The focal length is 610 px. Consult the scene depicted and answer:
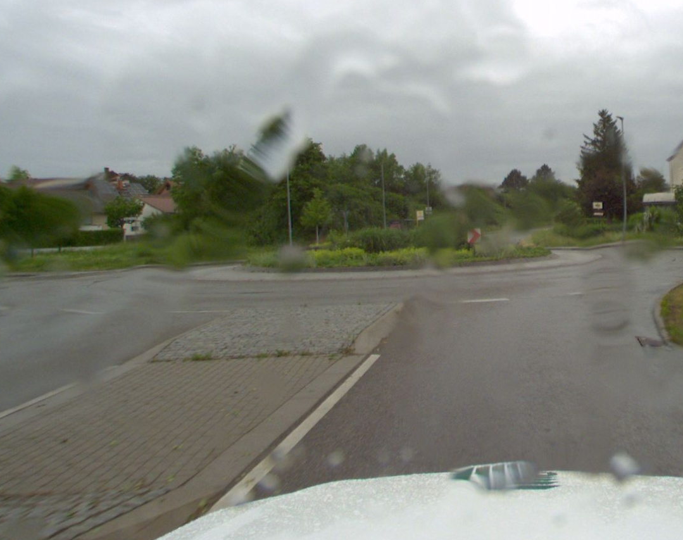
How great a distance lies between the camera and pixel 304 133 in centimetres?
6176

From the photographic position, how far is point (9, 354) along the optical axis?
11.2 feet

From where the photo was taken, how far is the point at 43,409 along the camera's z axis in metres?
3.39

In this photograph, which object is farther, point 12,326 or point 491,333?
point 491,333

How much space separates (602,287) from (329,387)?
946cm

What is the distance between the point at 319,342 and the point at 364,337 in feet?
2.02

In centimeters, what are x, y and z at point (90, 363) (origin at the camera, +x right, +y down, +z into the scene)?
(-306, 115, 907)

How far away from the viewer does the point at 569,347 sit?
7811mm

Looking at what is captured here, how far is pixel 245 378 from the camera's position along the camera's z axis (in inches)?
284

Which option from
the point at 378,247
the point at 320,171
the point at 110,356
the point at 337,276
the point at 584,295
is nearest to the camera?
the point at 110,356

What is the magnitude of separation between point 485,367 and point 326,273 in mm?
14151

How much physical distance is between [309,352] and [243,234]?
184ft

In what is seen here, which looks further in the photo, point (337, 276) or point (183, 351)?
point (337, 276)

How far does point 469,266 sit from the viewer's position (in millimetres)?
20488

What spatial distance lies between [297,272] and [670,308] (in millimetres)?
14375

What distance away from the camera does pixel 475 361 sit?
23.8 feet

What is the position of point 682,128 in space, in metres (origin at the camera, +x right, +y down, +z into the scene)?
(5.16, -2.13, 8.36)

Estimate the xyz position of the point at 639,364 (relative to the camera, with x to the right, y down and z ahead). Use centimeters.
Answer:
(341, 110, 655)

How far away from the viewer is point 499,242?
25.0 meters

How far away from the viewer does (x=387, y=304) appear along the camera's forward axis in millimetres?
11658

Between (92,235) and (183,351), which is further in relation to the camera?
(92,235)

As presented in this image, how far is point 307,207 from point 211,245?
8604mm

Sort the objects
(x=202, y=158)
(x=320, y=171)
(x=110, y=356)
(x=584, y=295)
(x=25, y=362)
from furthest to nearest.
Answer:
(x=202, y=158) → (x=320, y=171) → (x=584, y=295) → (x=110, y=356) → (x=25, y=362)
